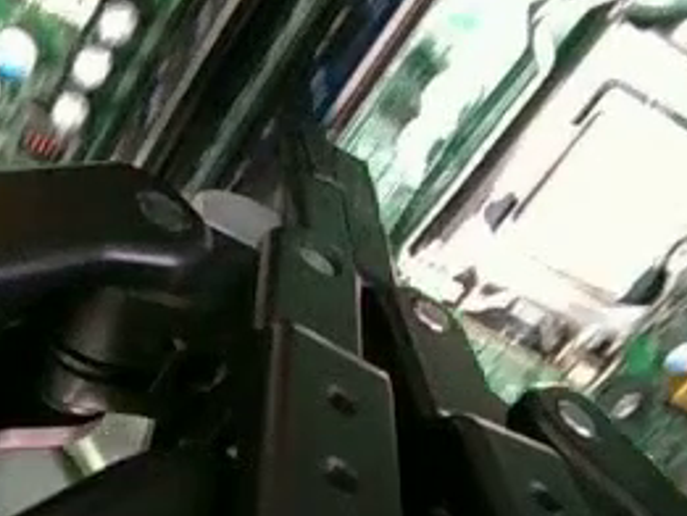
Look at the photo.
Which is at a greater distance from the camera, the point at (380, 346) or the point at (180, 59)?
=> point at (180, 59)
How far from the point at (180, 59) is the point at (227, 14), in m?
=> 0.011
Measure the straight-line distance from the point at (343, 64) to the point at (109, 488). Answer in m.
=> 0.109
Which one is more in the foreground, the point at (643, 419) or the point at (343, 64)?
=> point at (343, 64)
